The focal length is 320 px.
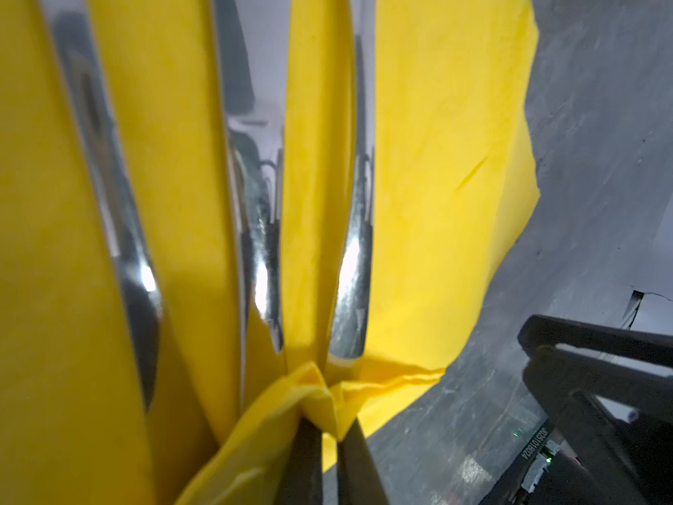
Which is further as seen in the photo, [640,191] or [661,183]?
[661,183]

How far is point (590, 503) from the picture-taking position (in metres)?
0.28

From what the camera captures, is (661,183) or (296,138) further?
(661,183)

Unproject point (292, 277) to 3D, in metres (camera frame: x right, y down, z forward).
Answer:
(-0.010, 0.005, 0.073)

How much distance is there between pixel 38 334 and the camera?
46 mm

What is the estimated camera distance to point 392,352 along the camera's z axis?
0.348 feet

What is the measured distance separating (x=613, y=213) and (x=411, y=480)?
0.731 feet

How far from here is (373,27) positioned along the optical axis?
0.209 ft

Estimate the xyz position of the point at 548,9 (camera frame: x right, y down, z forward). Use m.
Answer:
(0.069, -0.074, 0.107)

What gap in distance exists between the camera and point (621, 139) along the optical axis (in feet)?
0.64

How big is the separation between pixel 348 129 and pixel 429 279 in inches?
2.21

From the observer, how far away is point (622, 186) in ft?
0.75

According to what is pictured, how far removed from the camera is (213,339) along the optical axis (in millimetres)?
65

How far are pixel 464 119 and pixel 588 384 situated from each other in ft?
0.30

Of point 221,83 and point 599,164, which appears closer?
point 221,83

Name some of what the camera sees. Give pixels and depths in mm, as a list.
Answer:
- small code sticker (534,445): 313 mm

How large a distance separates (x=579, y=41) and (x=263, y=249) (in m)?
0.15

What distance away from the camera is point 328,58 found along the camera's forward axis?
61 millimetres
